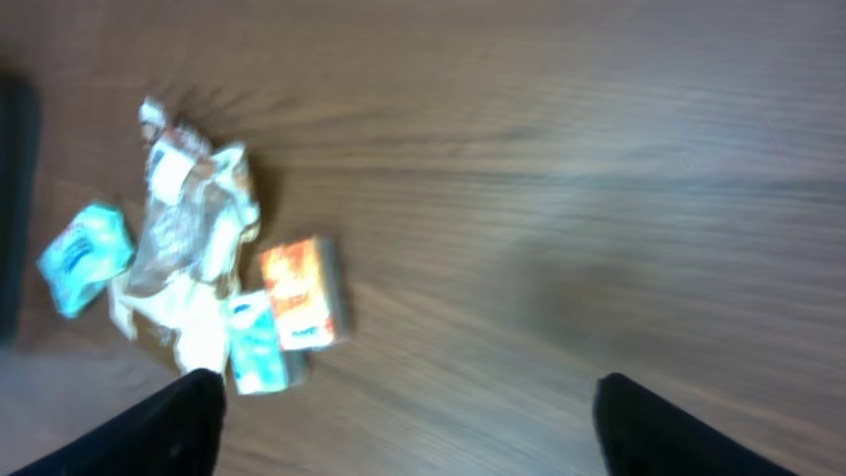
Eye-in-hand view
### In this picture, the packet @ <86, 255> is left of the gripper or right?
Left

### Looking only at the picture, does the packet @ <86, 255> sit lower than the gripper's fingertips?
No

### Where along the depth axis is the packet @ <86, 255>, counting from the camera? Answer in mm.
~400 millimetres

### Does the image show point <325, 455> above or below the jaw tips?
Below

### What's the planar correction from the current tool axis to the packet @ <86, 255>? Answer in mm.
Left 316 millimetres and down 112 millimetres

